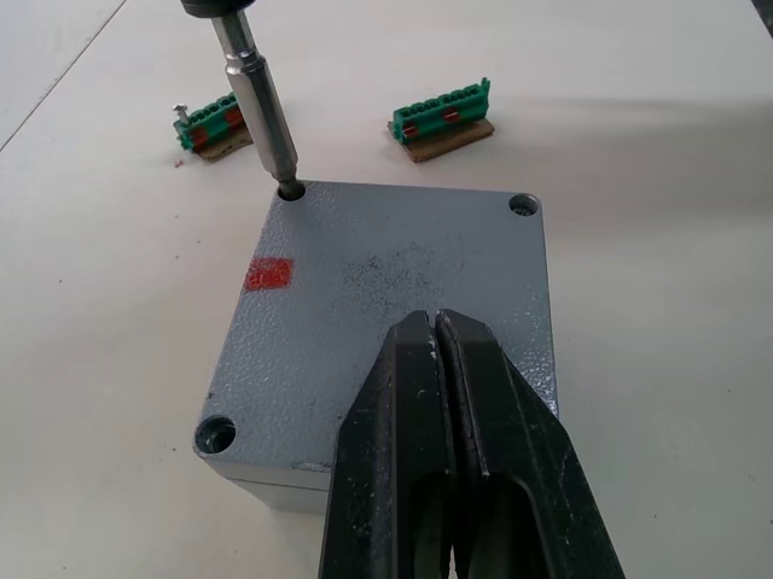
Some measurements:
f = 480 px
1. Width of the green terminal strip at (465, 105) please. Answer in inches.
0.5 inches
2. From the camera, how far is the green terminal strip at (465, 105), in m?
It's 0.196 meters away.
